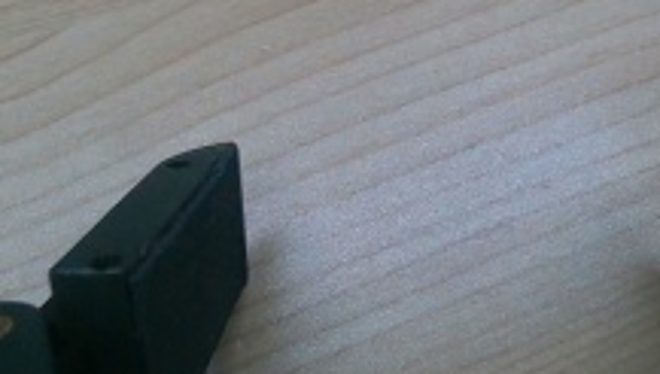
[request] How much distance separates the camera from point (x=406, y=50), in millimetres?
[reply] Point (x=406, y=50) sits about 128 millimetres away.
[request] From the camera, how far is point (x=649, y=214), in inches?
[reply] Roughly 4.3 inches from the viewpoint.
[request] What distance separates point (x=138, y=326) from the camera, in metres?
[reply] Roughly 0.068 metres.
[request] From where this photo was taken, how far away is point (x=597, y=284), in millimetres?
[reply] Close to 106 millimetres.
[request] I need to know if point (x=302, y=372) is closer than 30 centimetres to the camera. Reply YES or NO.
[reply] YES.
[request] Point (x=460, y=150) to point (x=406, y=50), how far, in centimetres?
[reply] Roughly 2.4 centimetres in a straight line.
